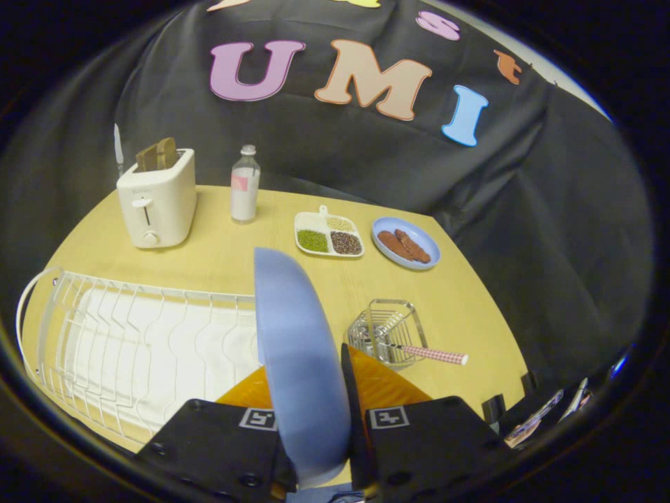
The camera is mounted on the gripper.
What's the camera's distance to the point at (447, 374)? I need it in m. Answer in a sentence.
Measured from the camera, the point at (447, 374) is 0.33 m away.
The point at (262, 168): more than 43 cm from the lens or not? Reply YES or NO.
YES
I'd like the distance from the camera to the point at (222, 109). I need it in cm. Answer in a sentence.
The depth of the point at (222, 109) is 52 cm.
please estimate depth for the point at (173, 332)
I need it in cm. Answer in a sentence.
The distance from the camera to the point at (173, 332) is 26 cm.
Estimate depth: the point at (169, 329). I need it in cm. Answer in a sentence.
The camera sees the point at (169, 329) at a depth of 26 cm.
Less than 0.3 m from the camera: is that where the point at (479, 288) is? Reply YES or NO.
NO
